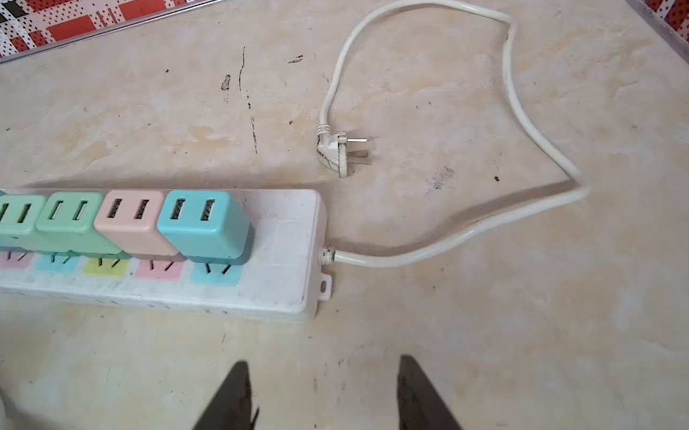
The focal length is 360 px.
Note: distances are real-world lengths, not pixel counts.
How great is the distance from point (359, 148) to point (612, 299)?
181mm

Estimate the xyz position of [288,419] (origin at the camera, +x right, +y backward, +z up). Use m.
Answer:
(-0.033, -0.213, -0.107)

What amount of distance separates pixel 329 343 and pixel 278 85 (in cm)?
22.8

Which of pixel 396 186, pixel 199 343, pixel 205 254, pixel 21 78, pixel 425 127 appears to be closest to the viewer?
pixel 205 254

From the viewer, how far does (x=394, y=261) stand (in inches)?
9.05

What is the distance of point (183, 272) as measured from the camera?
22.8cm

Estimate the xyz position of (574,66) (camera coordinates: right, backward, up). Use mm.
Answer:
(185, -295, 114)

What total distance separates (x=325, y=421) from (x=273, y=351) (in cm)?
4.7

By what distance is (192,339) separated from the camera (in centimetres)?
24.0

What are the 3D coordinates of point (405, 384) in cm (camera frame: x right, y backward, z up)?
(1.4, -8.8, -3.6)

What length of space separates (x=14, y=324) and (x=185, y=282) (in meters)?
0.16

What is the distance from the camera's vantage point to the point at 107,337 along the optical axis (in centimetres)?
24.9

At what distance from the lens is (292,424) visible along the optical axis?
21.2cm

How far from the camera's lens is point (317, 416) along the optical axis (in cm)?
21.2

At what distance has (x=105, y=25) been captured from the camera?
483 mm

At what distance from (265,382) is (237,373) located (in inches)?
5.86

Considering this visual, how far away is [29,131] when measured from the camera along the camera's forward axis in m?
0.36

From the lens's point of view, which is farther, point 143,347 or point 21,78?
point 21,78

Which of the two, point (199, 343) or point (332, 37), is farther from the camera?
point (332, 37)

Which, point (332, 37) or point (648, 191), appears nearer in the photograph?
point (648, 191)

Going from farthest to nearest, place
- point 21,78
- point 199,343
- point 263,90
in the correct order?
point 21,78 → point 263,90 → point 199,343

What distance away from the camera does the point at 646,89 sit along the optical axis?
0.28 m

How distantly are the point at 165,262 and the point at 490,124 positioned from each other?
0.25m
